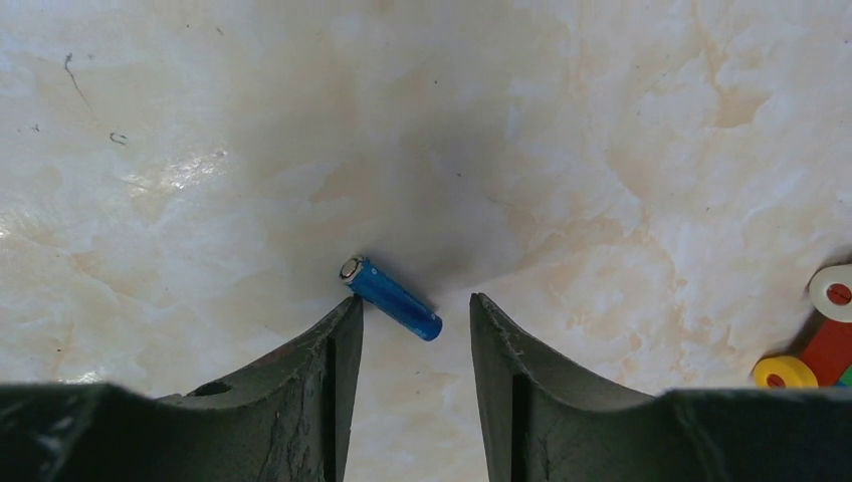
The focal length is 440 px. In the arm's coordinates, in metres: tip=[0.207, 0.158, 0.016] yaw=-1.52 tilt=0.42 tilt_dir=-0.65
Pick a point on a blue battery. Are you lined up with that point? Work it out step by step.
Blue battery: pixel (368, 281)
Where the gripper would land: (414, 303)
Error right in the image ≈ -0.015 m
Error up in the image ≈ 0.012 m
Image right, in the arm's axes = (cos(yaw), sin(yaw)) = (cos(-1.52), sin(-1.52)) = (0.051, -0.999)
Image up, in the arm's axes = (-sin(yaw), cos(yaw)) = (0.999, 0.051)
Move = error right · image right + error up · image up = -0.015 · (0.051, -0.999) + 0.012 · (0.999, 0.051) = (0.011, 0.016) m
Target = tip + move = (0.207, 0.158) + (0.011, 0.016) = (0.218, 0.174) m
Distance to move = √(0.011² + 0.016²) = 0.019 m
Lined up (within 0.02 m)? 0.019 < 0.02, so yes
